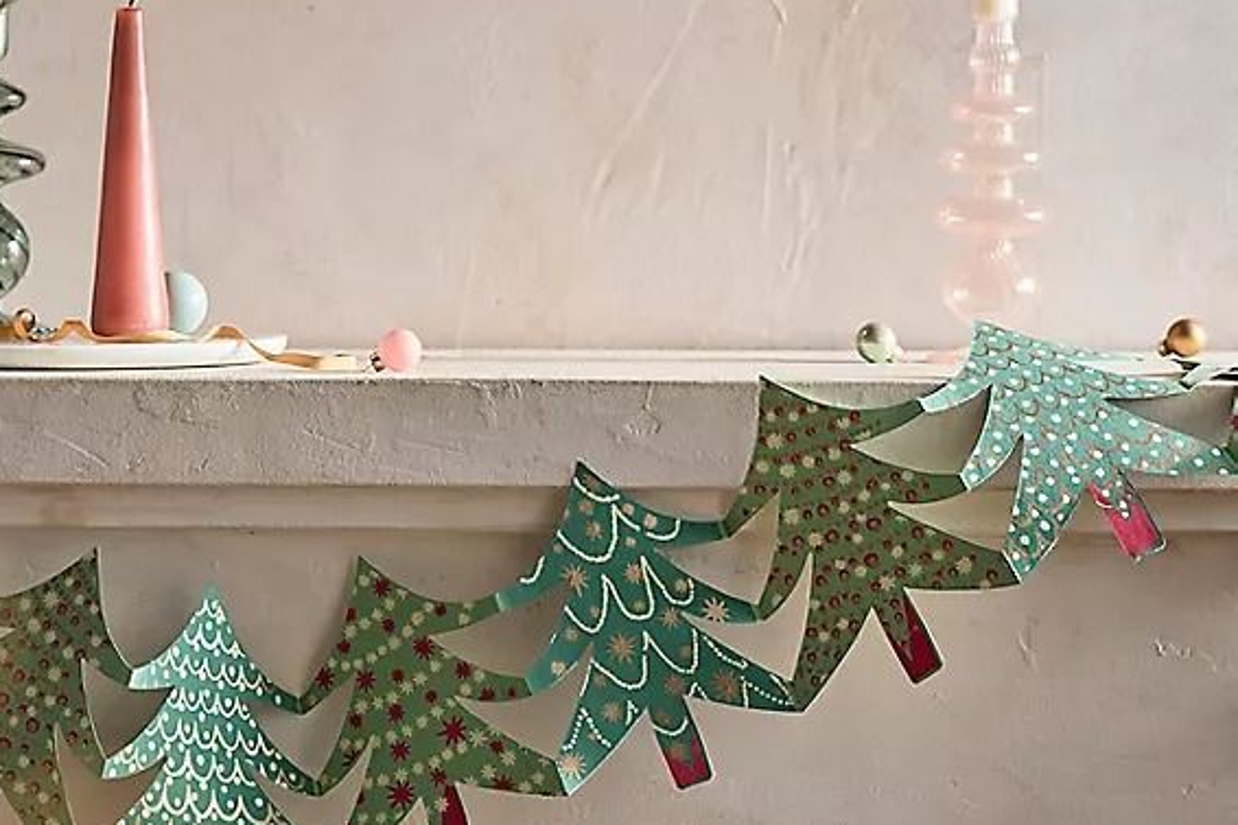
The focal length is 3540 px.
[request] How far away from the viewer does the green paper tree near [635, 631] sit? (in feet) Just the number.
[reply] 6.0
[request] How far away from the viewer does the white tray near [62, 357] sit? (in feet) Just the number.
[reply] 6.0
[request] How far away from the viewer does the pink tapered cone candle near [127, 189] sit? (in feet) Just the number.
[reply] 6.3
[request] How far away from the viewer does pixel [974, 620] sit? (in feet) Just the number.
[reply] 6.2
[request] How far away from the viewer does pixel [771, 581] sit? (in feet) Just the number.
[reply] 5.9
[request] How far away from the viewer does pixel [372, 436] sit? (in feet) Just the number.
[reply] 6.0
